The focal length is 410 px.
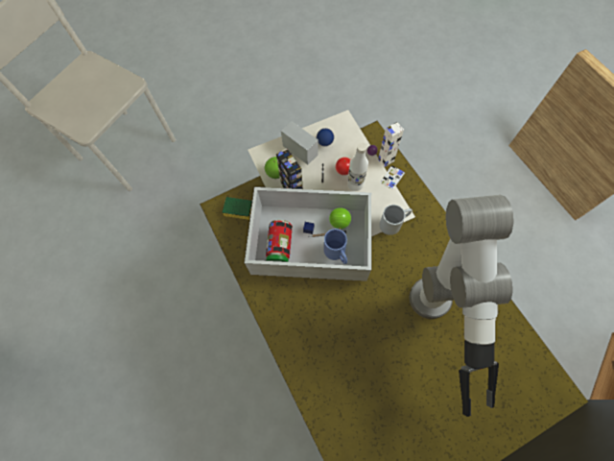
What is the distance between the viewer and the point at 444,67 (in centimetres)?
253.3

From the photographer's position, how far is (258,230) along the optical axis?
138.8 centimetres

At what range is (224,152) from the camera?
2.333 m

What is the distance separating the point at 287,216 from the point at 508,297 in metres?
0.750

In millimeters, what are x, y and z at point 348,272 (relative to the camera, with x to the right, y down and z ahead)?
(128, 128, 1244)

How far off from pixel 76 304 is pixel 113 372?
0.400 m

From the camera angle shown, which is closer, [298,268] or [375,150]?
[298,268]

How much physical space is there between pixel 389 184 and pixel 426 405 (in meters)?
0.727

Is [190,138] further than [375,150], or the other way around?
[190,138]

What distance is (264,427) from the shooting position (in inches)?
69.76

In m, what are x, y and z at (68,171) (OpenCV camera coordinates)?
(-1.357, -0.336, 2.311)

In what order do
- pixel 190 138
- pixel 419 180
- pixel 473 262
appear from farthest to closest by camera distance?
1. pixel 190 138
2. pixel 419 180
3. pixel 473 262

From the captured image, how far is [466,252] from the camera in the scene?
89.4cm

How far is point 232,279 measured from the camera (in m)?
2.036

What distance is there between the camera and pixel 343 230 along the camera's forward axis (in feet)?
4.551

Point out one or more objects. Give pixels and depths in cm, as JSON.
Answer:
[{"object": "jar", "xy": [278, 241], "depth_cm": 129.3}, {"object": "box", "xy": [390, 144], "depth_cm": 135.5}, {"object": "mug", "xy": [336, 242], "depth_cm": 136.6}]

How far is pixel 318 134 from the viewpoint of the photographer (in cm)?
148.2

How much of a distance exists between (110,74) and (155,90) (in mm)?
555
